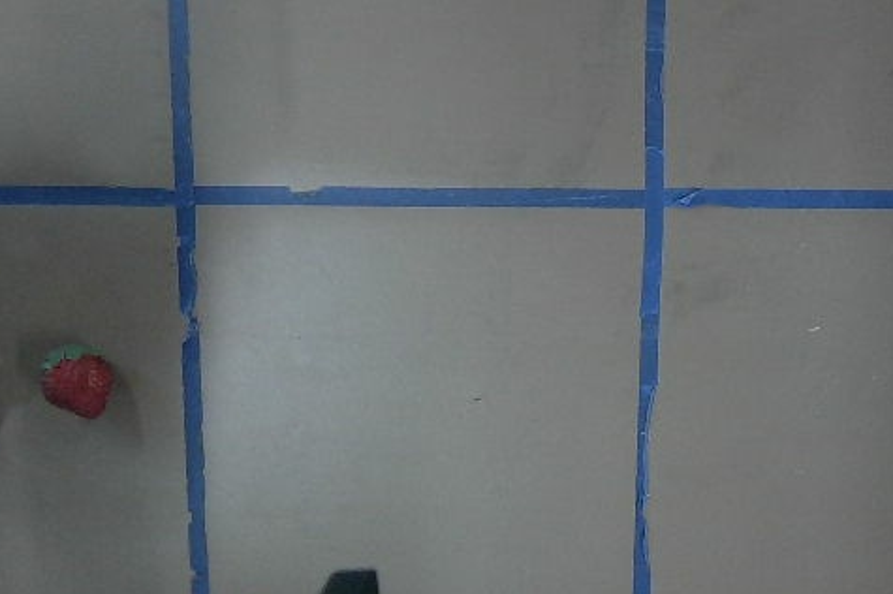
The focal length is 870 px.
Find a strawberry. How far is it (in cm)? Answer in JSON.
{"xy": [76, 382], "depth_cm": 43.1}
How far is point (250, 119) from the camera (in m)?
0.445
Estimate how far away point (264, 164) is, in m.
0.448
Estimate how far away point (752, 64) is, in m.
0.449
